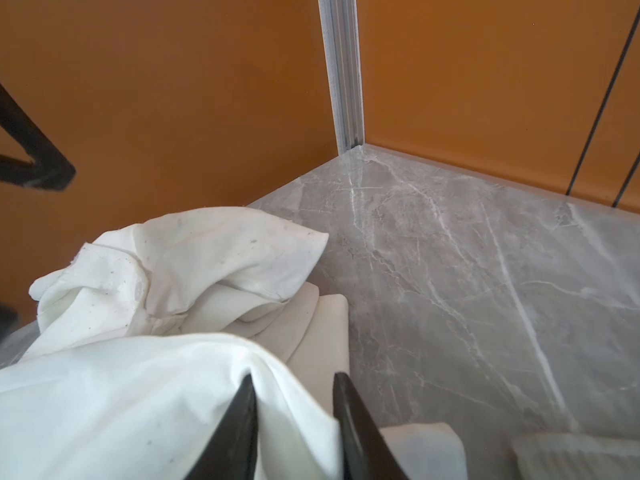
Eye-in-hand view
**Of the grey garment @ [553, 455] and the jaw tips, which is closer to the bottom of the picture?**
the grey garment @ [553, 455]

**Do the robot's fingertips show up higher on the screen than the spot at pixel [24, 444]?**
yes

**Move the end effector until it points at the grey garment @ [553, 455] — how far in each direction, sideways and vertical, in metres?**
0.116 to the right; 0.050 down

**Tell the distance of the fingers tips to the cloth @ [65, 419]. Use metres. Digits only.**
0.092

